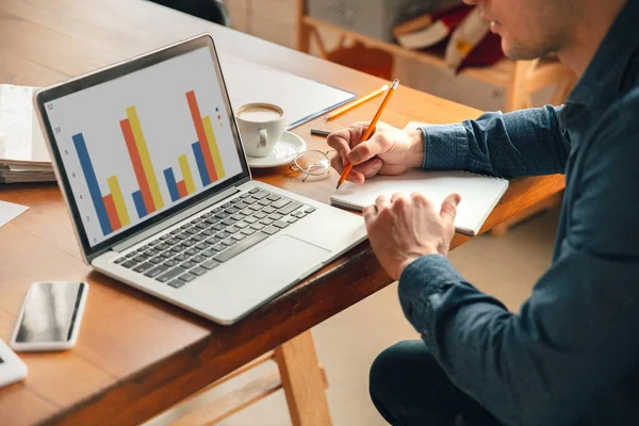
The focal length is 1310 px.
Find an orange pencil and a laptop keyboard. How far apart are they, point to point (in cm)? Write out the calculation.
Orange pencil: at (370, 129), depth ≈ 162.8 cm
Laptop keyboard: at (214, 236), depth ≈ 145.8 cm
Gap across the image ≈ 22.2 cm
Depth gap = 162.8 − 145.8 = 17.0 cm
Total distance = √(gap across the image² + depth gap²) = √(22.2² + 17.0²) = 28.0 cm
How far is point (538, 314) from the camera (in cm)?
125.3
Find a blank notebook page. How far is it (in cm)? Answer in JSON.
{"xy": [435, 190], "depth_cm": 157.3}
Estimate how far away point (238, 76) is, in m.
1.90
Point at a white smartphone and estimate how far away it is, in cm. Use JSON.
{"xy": [50, 316], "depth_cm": 134.1}
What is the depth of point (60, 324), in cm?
132.8
